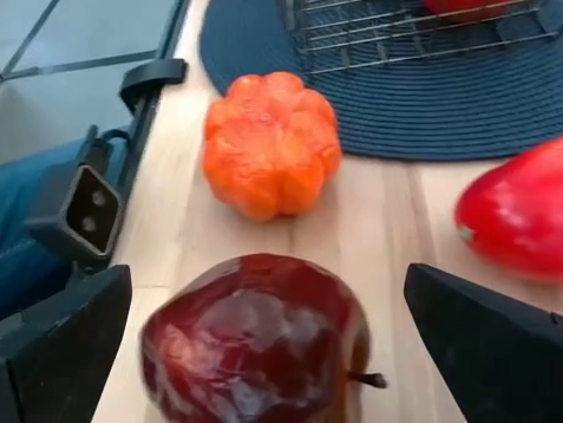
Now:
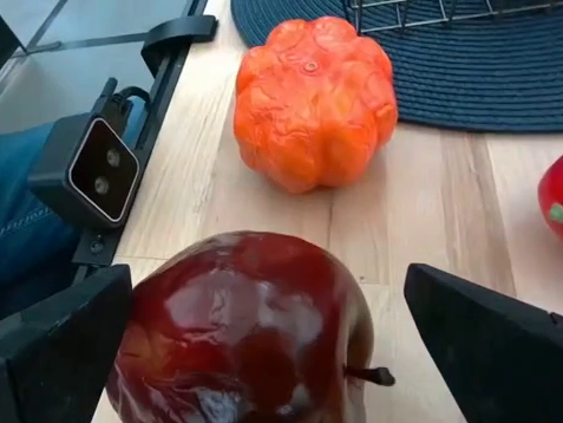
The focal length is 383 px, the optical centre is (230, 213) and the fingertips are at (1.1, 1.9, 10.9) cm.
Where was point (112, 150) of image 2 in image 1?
[98, 192]
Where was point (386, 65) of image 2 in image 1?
[328, 112]
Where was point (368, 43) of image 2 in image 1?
[313, 94]
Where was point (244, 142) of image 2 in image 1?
[213, 181]
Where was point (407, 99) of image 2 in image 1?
[353, 134]
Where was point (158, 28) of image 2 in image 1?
[134, 71]
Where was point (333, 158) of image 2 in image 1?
[287, 194]
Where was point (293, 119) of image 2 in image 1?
[252, 164]
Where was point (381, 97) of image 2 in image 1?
[325, 141]
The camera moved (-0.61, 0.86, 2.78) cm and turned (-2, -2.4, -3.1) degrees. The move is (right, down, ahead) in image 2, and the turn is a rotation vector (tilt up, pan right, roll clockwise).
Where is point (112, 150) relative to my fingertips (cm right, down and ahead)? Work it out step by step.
Match in image 1: (98, 192)
Lens distortion: small
Corrected for the turn = (98, 192) rotated by (2, 2.4, 3.1) degrees = (117, 172)
Disparity in y = 172 − 150 = 22 px
Pixels from centre = 172 − 213 = -41 px
Depth = (focal length × move down − pixels from centre × move ahead) ÷ disparity = (383 × 0.86 − (-41) × 2.78) ÷ 22 = (329.38 − (-113.98)) ÷ 22 = 443.36 ÷ 22 = 20.2 cm
Right of the camera = (x − centre x) × depth ÷ focal length = (112 − 230) × 20.2 ÷ 383 = -6.2 cm
Down from the camera = (y − centre y) × depth ÷ focal length = (150 − 213) × 20.2 ÷ 383 = -3.3 cm
From the fingertips = (right, down, depth) − fingertips = (-6.2, -3.3, 20.2) − (1.1, 1.9, 10.9) = (-7.3, -5.2, 9.3) cm
Between the fingers? no
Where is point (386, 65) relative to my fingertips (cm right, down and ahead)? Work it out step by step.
Match in image 1: (328, 112)
Lens distortion: small
Corrected for the turn = (328, 112) rotated by (2, 2.4, 3.1) degrees = (352, 102)
Disparity in y = 102 − 65 = 37 px
Pixels from centre = 102 − 213 = -111 px
Depth = (focal length × move down − pixels from centre × move ahead) ÷ disparity = (383 × 0.86 − (-111) × 2.78) ÷ 37 = (329.38 − (-308.58)) ÷ 37 = 637.96 ÷ 37 = 17.2 cm
Right of the camera = (x − centre x) × depth ÷ focal length = (386 − 230) × 17.2 ÷ 383 = 7.0 cm
Down from the camera = (y − centre y) × depth ÷ focal length = (65 − 213) × 17.2 ÷ 383 = -6.6 cm
From the fingertips = (right, down, depth) − fingertips = (7.0, -6.6, 17.2) − (1.1, 1.9, 10.9) = (5.9, -8.5, 6.3) cm
Between the fingers? no
